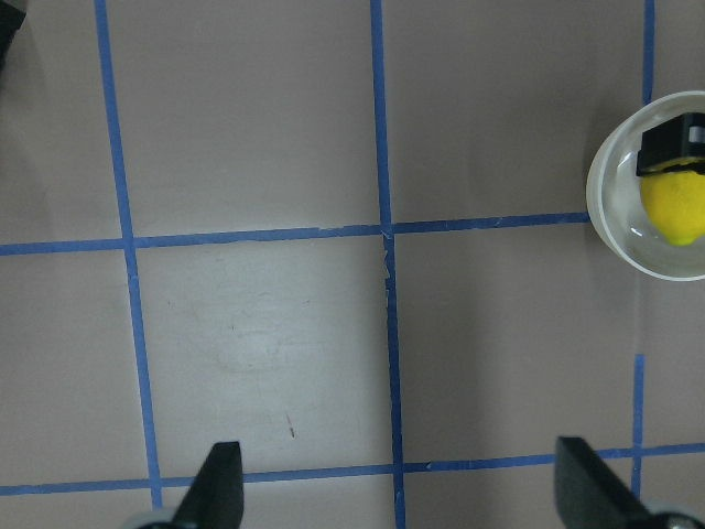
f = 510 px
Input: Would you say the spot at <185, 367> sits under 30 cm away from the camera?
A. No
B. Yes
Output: A. No
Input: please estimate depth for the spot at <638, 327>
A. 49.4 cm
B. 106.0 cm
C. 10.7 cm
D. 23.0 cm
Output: A. 49.4 cm
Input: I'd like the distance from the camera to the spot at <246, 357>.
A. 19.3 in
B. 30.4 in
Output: A. 19.3 in
